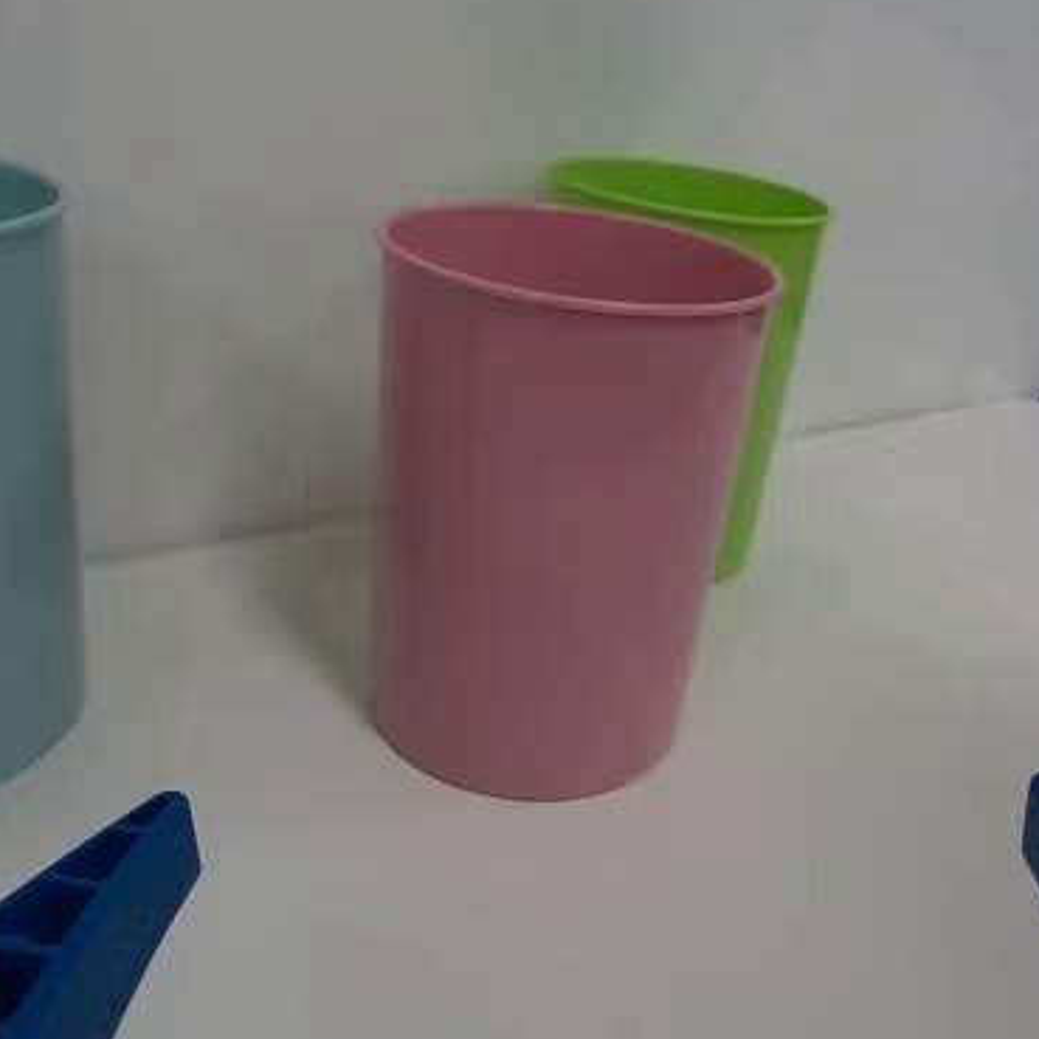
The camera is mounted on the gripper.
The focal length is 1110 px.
- For my lab report, what is the width of the pink bin @ column 561, row 446 in centimetres? Just the number.
= 13.9
- Measure longest side of the pink bin @ column 561, row 446. Give it in centimetres. Just the number.
= 26.7
- How far is the pink bin @ column 561, row 446 from me, looking through this camera in centimetres? Just the number.
= 39.5
